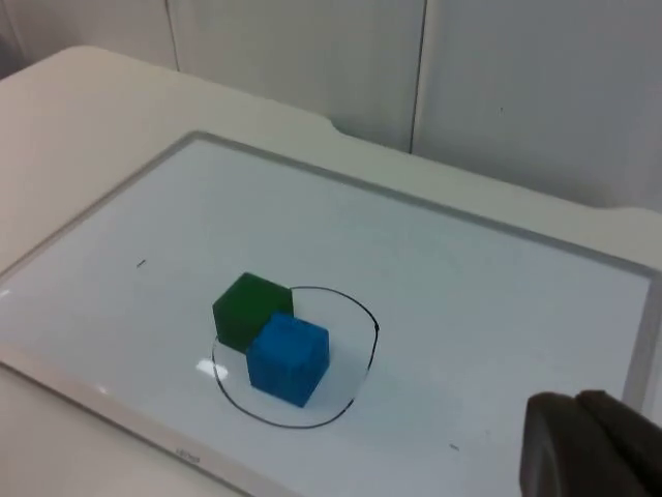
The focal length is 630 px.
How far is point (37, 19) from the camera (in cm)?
107.9
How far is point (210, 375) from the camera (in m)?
0.543
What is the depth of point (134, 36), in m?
0.983
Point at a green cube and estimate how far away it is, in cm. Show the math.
Position in the image: (248, 308)
Edges: (217, 335), (278, 285)
Size in pixels = √((278 - 217)² + (335 - 285)²) = 79 px
Actual size ≈ 7.0 cm
Distance = focal length · actual size / size in pixels = 630 · 7.0 / 79 = 55.8 cm
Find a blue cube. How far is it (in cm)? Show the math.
Position in the image: (290, 356)
Edges: (271, 395), (304, 321)
Size in pixels = √((304 - 271)² + (395 - 321)²) = 81 px
Actual size ≈ 6.7 cm
Distance = focal length · actual size / size in pixels = 630 · 6.7 / 81 = 52.1 cm
